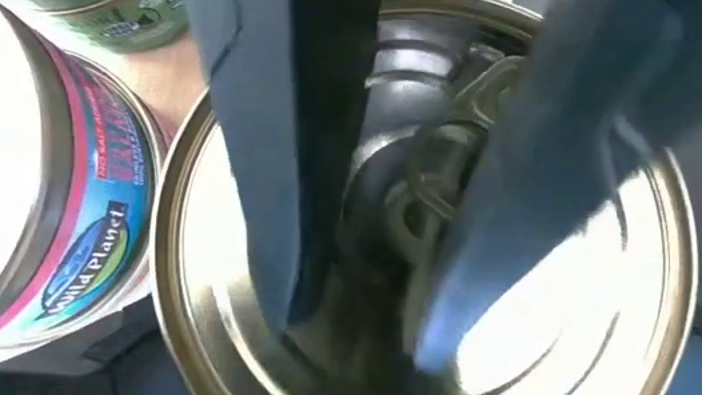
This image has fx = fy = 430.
Camera-to-spot at x=502, y=324 range? Write numbers in words. Answer: Seventy millimetres.
Depth of the spot at x=466, y=4 from the viewer? Write numbers in words. Answer: Seventy-eight millimetres.
Estimate the camera's range to the spot at x=22, y=27. Write numbers in words. Answer: Eighty-nine millimetres.
Can you tell how far the spot at x=401, y=67 is from the camera? Write numbers in words. Answer: Eighty-one millimetres.
Camera distance of the spot at x=642, y=382? Write numbers in words. Answer: Sixty-six millimetres.
